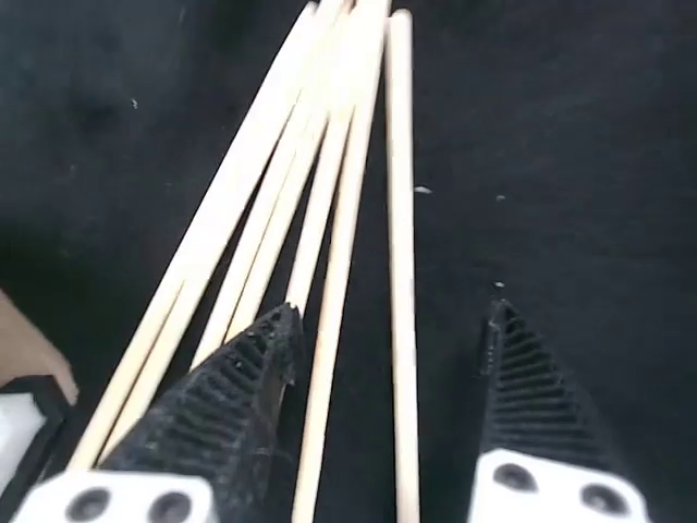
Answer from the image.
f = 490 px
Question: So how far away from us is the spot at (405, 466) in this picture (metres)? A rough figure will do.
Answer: It's about 0.14 metres away.

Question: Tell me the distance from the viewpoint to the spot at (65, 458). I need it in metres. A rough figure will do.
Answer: Depth: 0.14 metres.

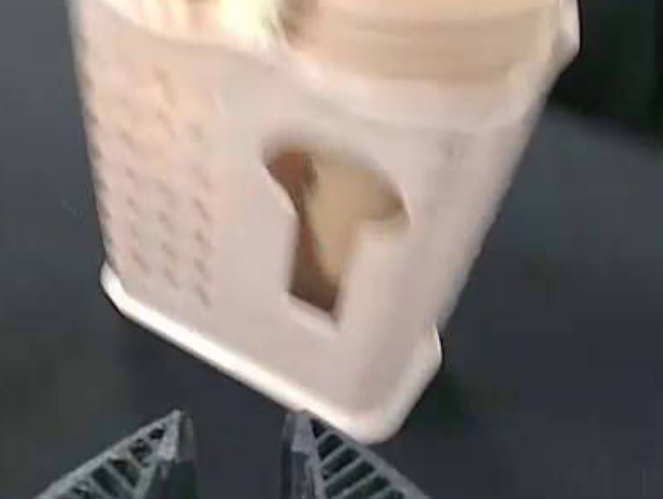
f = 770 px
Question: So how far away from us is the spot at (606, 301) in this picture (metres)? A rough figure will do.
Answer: It's about 0.34 metres away.

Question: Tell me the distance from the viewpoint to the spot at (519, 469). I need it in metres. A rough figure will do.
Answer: Depth: 0.28 metres.

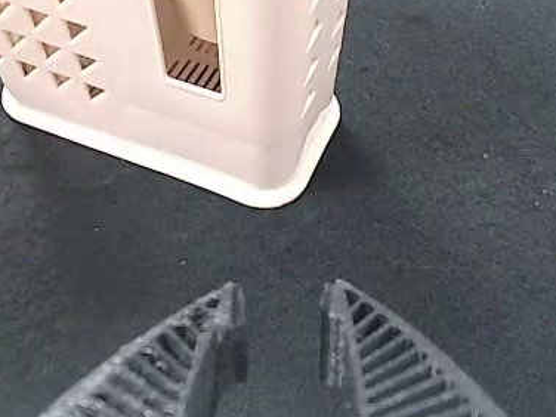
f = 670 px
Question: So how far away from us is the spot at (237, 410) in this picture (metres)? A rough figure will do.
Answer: It's about 0.22 metres away.

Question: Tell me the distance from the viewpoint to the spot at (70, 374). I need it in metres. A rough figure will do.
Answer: Depth: 0.23 metres.

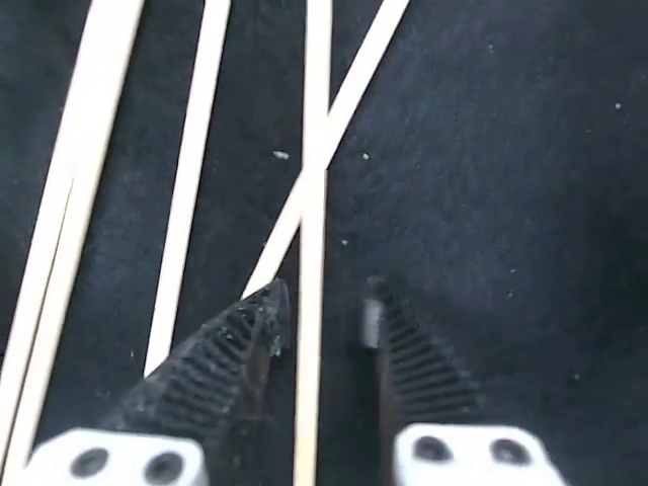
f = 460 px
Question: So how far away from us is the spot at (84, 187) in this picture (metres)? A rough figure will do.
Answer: It's about 0.13 metres away.

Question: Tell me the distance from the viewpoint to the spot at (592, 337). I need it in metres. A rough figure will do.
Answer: Depth: 0.14 metres.

